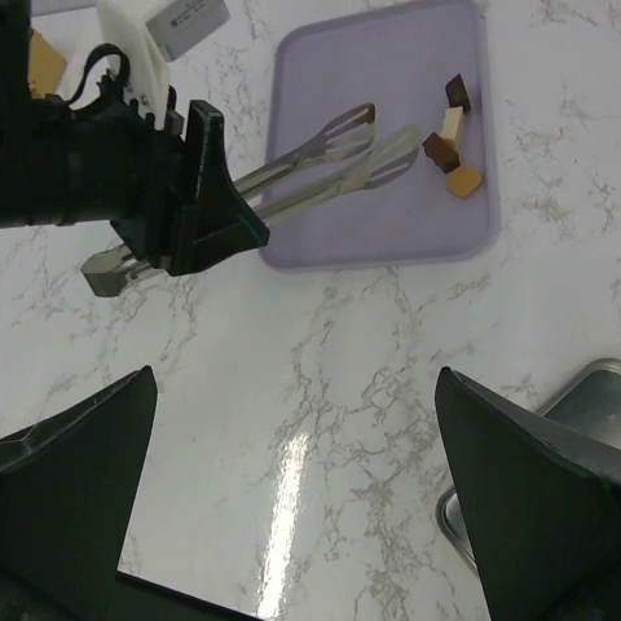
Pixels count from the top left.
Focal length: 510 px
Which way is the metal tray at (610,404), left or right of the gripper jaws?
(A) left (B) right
B
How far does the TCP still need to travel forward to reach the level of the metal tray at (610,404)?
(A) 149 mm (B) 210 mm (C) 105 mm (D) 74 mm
C
